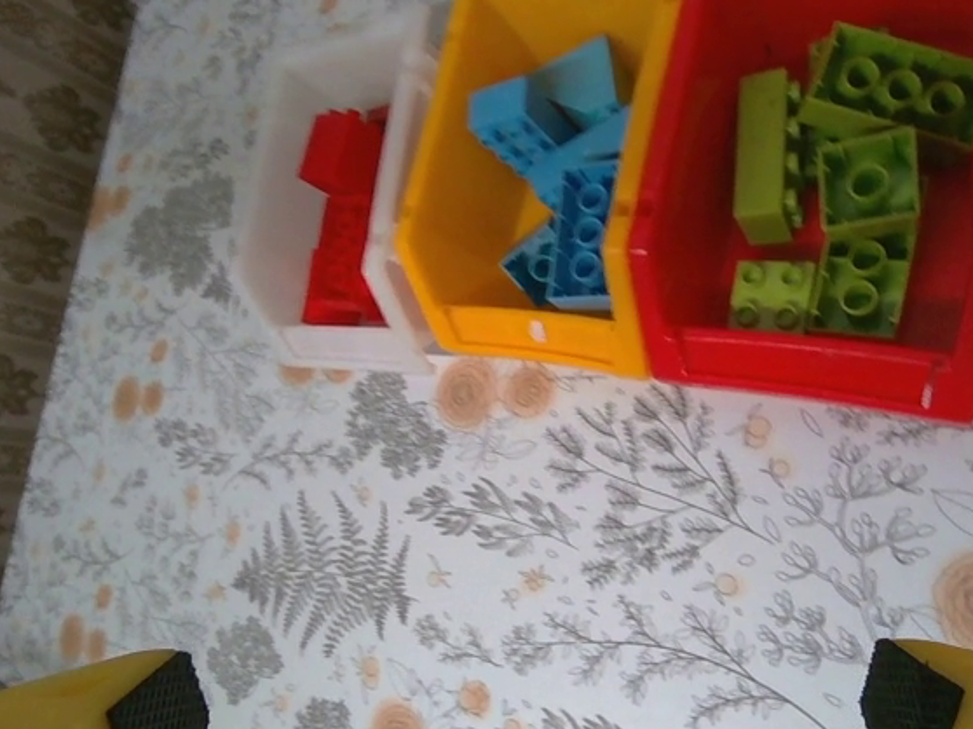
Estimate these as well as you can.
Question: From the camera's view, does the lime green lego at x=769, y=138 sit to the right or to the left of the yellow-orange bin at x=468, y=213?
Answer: right

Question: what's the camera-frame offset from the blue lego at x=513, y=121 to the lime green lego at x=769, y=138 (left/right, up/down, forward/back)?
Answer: right by 11 cm; down by 2 cm; back by 3 cm

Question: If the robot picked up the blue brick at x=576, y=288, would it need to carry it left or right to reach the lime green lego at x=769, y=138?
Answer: right

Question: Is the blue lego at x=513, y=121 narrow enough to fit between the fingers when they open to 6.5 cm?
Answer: yes

